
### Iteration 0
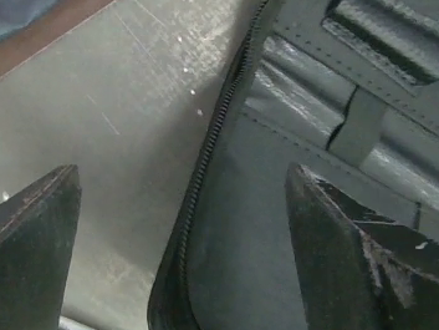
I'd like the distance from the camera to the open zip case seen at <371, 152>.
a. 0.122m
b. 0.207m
b
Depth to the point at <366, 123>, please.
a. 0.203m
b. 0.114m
a

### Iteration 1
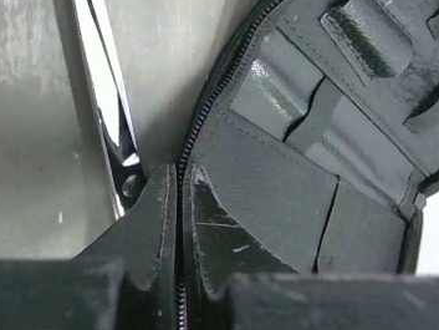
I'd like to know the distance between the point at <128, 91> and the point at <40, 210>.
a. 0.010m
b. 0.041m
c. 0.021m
b
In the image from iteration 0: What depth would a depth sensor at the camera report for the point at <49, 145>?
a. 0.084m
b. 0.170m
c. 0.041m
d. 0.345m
b

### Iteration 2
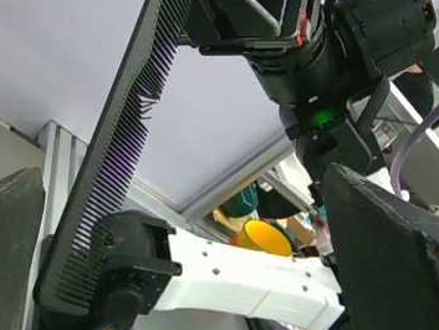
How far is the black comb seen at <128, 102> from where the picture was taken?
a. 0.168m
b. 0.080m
a
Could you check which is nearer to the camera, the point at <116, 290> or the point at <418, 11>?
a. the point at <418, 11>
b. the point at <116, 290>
a
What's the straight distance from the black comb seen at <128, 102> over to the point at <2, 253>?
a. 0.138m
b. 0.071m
b

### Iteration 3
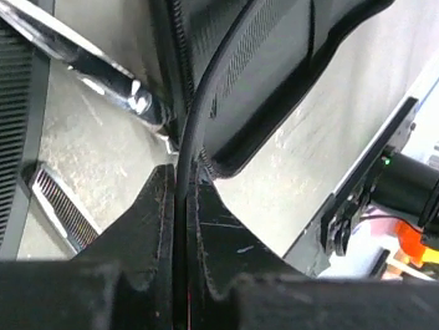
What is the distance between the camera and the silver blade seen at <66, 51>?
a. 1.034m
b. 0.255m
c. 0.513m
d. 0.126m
d
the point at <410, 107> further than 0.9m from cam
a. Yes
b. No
b
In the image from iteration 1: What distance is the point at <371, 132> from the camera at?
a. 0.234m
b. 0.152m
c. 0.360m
a
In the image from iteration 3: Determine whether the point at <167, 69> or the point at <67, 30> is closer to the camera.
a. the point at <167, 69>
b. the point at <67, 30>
b
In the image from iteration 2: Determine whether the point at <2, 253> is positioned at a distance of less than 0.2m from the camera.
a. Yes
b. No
a
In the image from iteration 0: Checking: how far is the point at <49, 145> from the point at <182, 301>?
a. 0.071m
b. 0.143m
a
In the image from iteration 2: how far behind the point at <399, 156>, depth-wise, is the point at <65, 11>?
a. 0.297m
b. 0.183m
b
